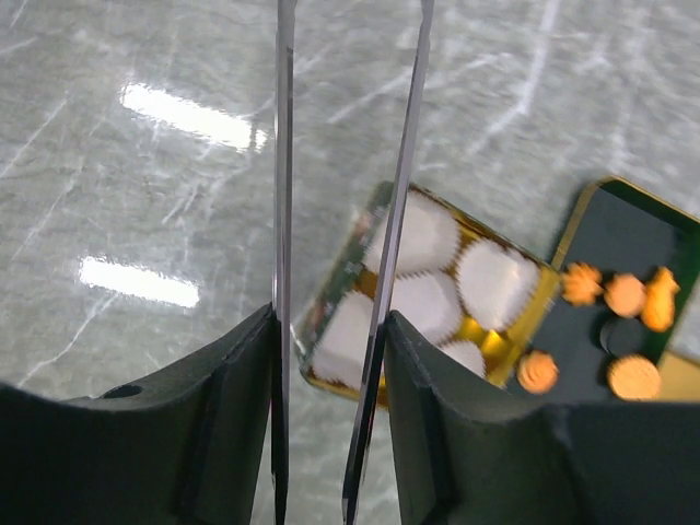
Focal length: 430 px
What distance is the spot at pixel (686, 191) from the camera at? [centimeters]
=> Looks like 44.4 centimeters.
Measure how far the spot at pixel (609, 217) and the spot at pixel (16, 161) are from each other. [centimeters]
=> I'd say 50.7 centimeters.
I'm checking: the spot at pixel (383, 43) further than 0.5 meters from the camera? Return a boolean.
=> false
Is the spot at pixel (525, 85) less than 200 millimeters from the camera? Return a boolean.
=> false
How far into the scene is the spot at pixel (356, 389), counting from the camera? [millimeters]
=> It's roughly 356 millimeters from the lens.
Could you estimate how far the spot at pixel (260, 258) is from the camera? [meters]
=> I'd say 0.347 meters.
